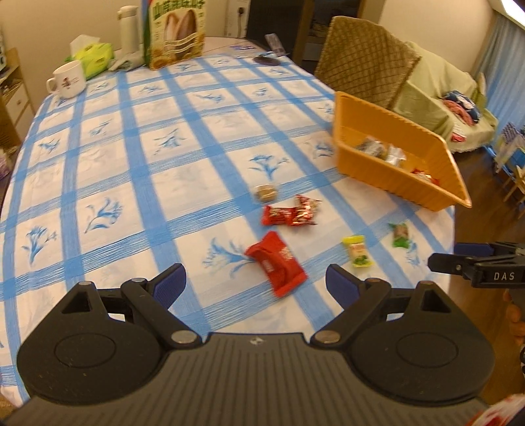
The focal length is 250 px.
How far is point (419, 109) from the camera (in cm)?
152.3
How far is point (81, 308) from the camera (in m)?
0.072
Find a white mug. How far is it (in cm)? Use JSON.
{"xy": [68, 80], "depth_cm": 41.1}
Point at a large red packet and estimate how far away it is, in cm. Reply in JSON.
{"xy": [285, 272], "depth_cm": 23.9}
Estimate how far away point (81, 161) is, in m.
0.326
